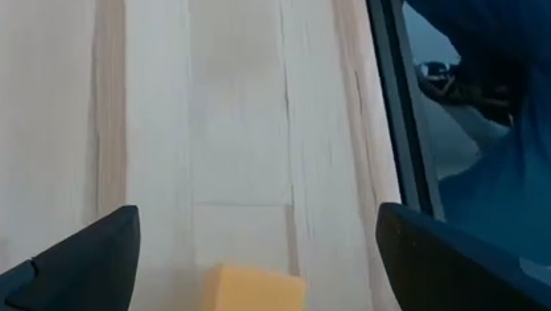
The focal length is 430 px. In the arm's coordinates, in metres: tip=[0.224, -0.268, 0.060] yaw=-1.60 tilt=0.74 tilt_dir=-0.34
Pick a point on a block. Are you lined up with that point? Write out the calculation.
Block: at (251, 303)
Spot straight below the gripper: (200, 253)
Offset right in the picture ≈ 0.011 m
Offset up in the picture ≈ -0.020 m
Picture right, in the arm's axes = (cos(yaw), sin(yaw)) = (cos(-1.60), sin(-1.60)) = (-0.029, -1.000)
Picture up, in the arm's axes = (-sin(yaw), cos(yaw)) = (1.000, -0.029)
Move = offset right * picture right + offset up * picture up = 0.011 * (-0.029, -1.000) + (-0.020) * (1.000, -0.029) = (-0.020, -0.010) m
Goal = tip + move = (0.224, -0.268) + (-0.020, -0.010) = (0.204, -0.278) m
Length of the move = sqrt((-0.020)^2 + (-0.010)^2) = 0.022 m
Lined up (within 0.02 m)? 0.022 >= 0.02, so no
